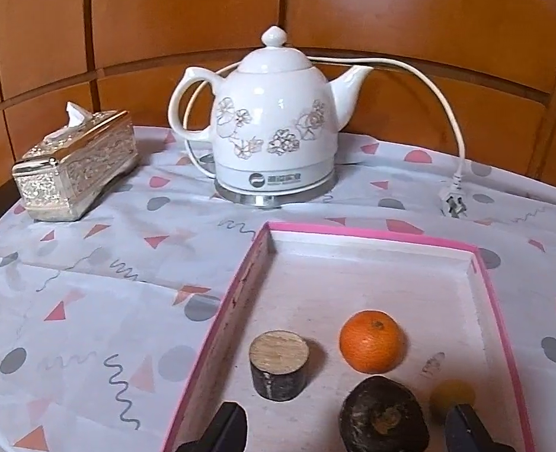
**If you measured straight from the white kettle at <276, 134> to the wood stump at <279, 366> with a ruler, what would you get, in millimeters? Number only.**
246

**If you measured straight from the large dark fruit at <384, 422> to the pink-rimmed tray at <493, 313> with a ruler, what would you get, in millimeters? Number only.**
122

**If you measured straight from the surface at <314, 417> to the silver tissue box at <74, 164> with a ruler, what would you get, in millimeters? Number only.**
413

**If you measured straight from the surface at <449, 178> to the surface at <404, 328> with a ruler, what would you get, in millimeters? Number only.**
295

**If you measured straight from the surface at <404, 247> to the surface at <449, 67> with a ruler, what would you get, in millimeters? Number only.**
291

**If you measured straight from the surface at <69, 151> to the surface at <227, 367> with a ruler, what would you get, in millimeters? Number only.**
355

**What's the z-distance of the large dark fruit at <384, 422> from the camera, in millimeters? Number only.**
155

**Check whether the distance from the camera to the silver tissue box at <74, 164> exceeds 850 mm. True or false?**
False

